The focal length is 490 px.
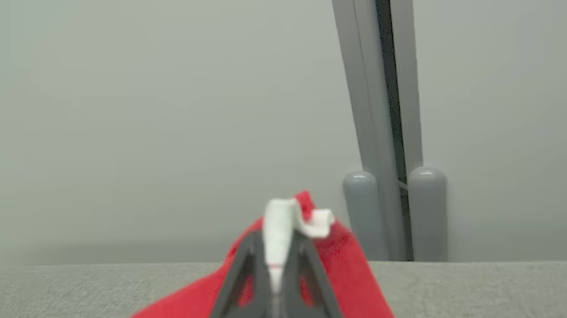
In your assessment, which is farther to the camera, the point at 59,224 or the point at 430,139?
the point at 59,224

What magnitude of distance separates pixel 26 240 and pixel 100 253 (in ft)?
0.478

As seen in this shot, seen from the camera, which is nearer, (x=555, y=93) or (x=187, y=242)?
(x=555, y=93)

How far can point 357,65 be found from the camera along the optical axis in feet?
1.557

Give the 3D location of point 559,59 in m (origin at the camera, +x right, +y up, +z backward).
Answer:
(0.236, 0.085, -0.424)

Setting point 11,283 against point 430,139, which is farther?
point 430,139

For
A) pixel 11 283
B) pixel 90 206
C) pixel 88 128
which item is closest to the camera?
pixel 11 283

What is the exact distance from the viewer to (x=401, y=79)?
47.2cm

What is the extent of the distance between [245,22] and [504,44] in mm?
234

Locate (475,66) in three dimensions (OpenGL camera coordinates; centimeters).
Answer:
(17.2, 8.3, -44.6)

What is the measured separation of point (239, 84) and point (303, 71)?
0.071m

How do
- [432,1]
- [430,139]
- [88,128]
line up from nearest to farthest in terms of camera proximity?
[432,1], [430,139], [88,128]

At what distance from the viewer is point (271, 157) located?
1.831 ft

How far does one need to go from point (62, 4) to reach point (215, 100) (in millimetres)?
183

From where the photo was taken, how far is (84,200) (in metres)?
0.692

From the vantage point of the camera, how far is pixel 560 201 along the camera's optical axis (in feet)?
1.641

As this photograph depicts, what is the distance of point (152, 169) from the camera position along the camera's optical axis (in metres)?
0.618

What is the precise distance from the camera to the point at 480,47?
1.431 feet

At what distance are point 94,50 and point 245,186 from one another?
0.225m

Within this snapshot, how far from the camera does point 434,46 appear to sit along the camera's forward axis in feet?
1.464

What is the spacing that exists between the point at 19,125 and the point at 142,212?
194 mm

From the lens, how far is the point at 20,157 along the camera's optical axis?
673 millimetres

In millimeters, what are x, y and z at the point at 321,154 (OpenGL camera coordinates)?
(42, 5, -538)
